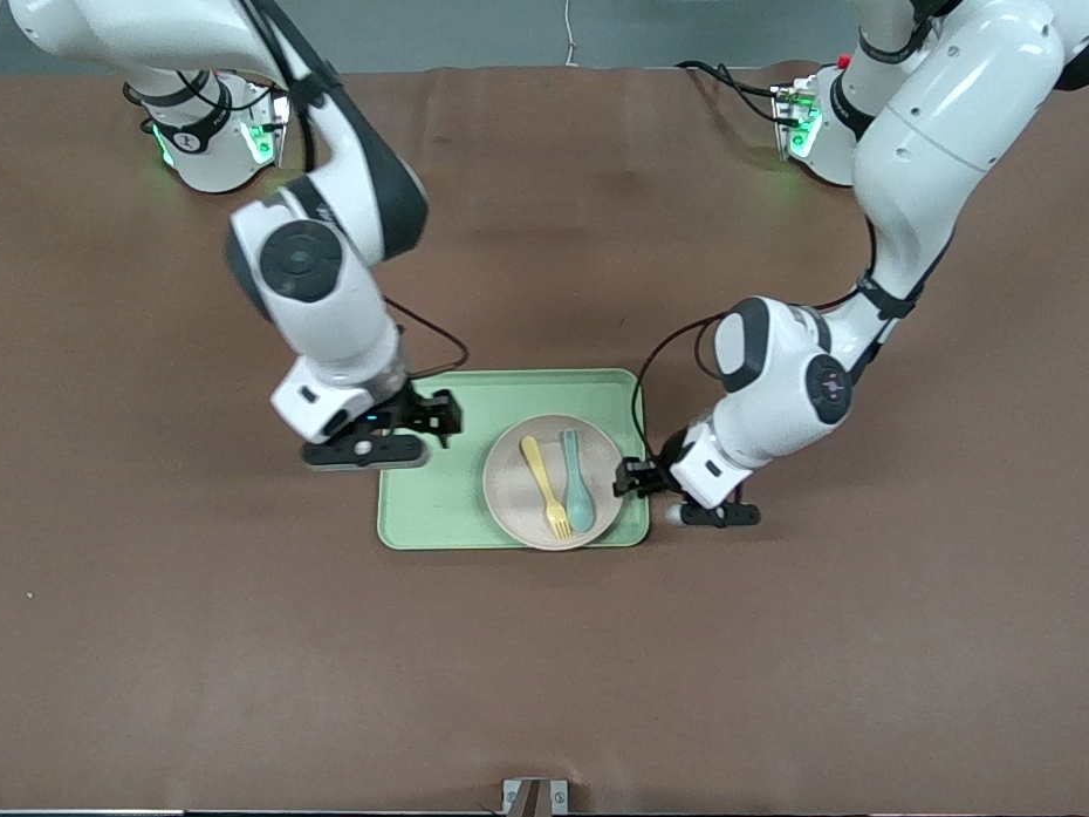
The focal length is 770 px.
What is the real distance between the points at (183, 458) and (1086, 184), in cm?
151.3
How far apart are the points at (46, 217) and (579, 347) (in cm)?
92.2
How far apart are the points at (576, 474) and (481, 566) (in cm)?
18.6
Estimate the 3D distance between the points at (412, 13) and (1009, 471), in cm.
228.9
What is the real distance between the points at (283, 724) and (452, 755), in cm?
22.5
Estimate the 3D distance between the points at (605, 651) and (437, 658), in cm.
22.6
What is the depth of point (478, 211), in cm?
127.3
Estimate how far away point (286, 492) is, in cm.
112.1
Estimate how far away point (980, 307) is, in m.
1.21
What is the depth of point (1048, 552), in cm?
106.6
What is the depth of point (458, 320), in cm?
121.8
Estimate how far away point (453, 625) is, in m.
1.05
